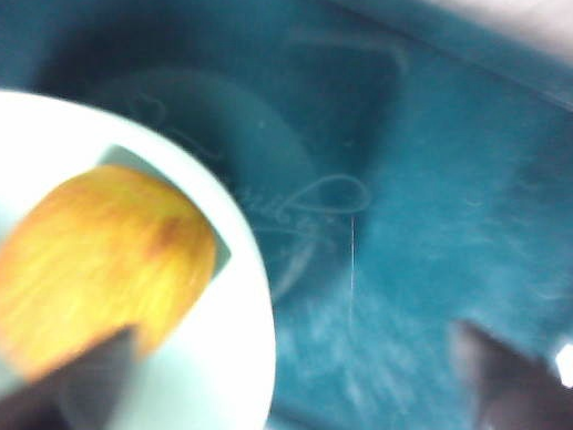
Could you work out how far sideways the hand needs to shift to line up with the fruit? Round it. 5cm to the left.
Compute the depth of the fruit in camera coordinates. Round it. 12cm.
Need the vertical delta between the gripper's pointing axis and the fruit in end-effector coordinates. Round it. 2cm up.
